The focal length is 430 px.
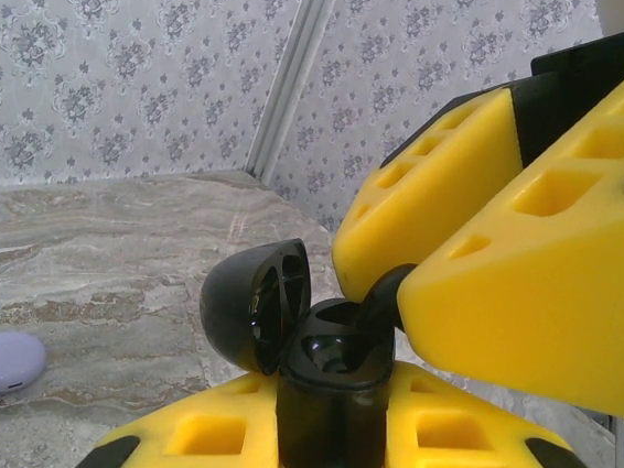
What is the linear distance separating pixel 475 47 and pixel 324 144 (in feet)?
0.996

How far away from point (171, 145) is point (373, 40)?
0.380 meters

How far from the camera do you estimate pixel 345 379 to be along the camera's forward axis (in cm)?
6.6

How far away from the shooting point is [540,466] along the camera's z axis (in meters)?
0.055

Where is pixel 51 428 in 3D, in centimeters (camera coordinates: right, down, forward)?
(-18.1, 13.5, 29.9)

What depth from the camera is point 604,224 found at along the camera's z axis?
0.047 meters

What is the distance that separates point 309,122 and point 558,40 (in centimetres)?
42.5

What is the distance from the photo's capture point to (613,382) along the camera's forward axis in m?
0.054

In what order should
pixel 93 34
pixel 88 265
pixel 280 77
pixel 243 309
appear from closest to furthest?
1. pixel 243 309
2. pixel 88 265
3. pixel 93 34
4. pixel 280 77

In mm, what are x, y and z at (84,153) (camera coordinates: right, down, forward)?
(-313, -110, 592)

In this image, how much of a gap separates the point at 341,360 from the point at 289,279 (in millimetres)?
20

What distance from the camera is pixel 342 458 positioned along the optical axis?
6.7 cm

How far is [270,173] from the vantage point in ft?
2.938

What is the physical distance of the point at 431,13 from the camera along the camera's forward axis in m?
0.660

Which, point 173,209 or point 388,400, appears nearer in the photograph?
point 388,400

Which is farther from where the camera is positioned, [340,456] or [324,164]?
[324,164]

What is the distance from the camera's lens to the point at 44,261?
0.430m

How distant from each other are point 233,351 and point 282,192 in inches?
32.65

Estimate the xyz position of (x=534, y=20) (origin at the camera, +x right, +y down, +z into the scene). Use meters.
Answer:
(0.305, -0.293, 0.582)

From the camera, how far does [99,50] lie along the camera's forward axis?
0.534 metres

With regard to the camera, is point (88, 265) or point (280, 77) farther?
point (280, 77)

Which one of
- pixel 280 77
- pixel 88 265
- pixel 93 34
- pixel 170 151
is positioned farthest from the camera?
pixel 280 77

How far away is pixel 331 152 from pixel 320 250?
227 millimetres
